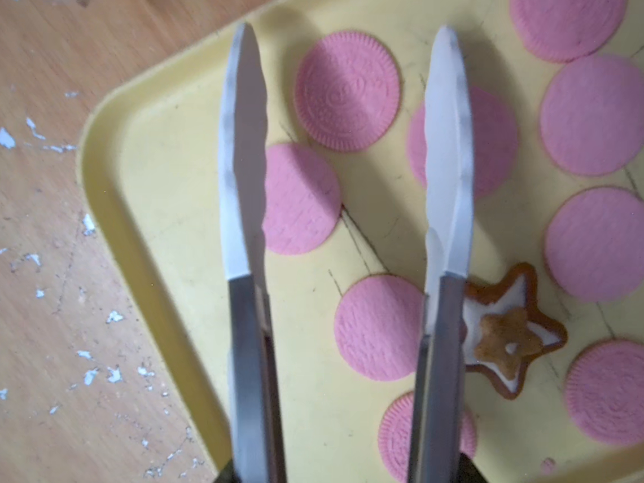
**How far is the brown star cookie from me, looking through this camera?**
Approximately 5.7 in.

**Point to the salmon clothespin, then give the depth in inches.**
No salmon clothespin in view.

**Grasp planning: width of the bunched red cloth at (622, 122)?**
Not in the image.

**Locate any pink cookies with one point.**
(347, 91)

